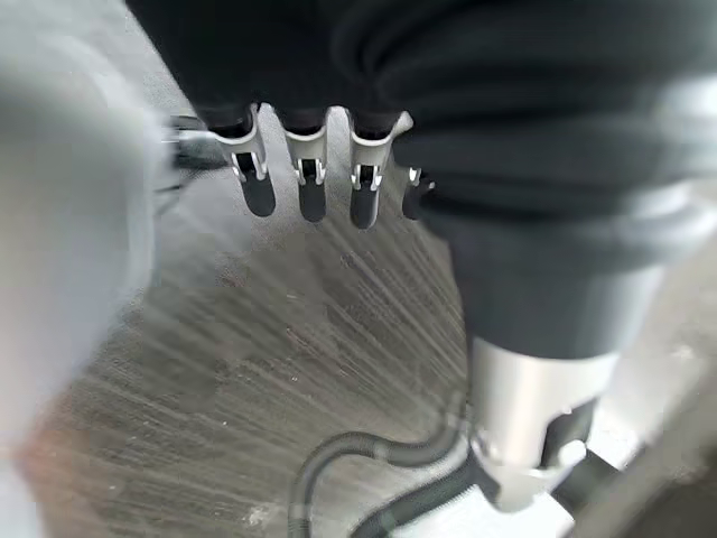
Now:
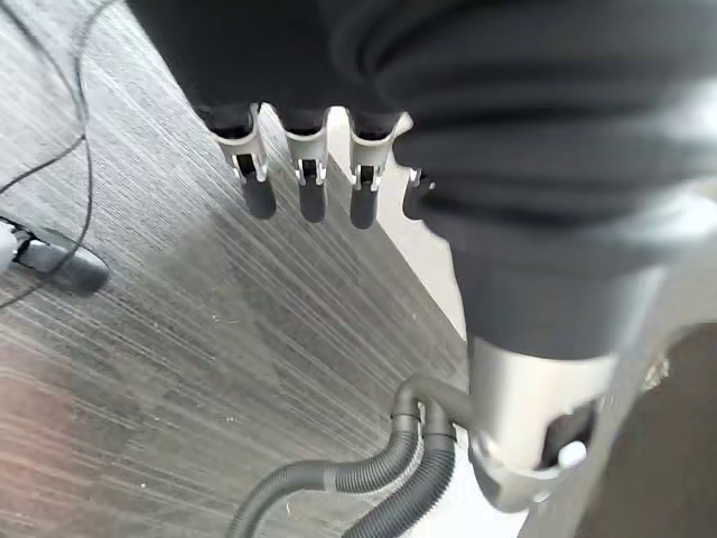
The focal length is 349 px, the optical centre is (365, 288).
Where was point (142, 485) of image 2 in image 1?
[224, 423]
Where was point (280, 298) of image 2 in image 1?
[347, 283]
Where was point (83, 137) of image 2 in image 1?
hidden
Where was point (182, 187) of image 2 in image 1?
hidden
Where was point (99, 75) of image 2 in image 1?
hidden
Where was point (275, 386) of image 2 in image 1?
[333, 357]
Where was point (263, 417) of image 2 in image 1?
[321, 381]
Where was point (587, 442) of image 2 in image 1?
on the gripper
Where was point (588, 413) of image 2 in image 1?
on the gripper
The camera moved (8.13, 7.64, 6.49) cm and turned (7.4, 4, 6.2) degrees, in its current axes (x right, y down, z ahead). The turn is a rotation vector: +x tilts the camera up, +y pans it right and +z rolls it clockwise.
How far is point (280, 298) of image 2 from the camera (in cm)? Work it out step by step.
Match in image 1: (347, 283)
Lens distortion: small
With the camera's turn undone = (347, 283) rotated by (-7.4, -4, -6.2) degrees = (324, 332)
Shift in x = 324 - 280 = 44 px
Pixels from centre = 324 - 365 = -41 px
Depth = (focal length × move right - pixels from centre × move ahead) / shift = (349 × 8.13 - (-41) × 6.49) / 44 = (2837.37 - (-266.09)) / 44 = 3103.46 / 44 = 70.5 cm
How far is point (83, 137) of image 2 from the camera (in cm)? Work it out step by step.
Match in image 1: hidden, so can't triangulate
Estimated depth ≈ 49.8 cm
